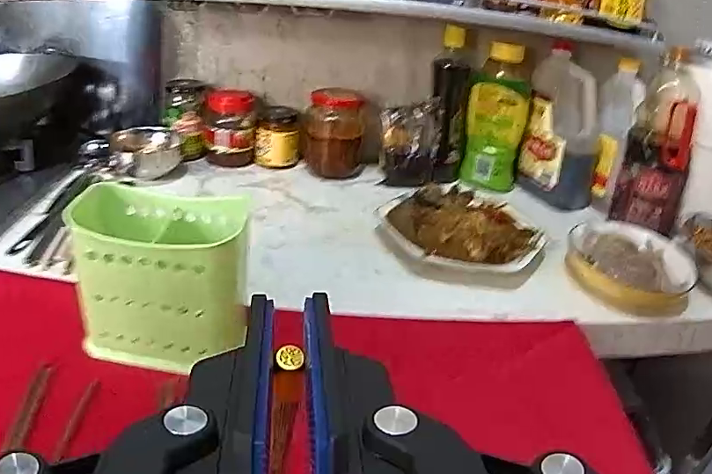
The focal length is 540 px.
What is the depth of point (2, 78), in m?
0.858
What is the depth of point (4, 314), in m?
0.484
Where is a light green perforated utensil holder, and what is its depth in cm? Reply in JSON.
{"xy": [158, 265], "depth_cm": 40.4}
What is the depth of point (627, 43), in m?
0.687
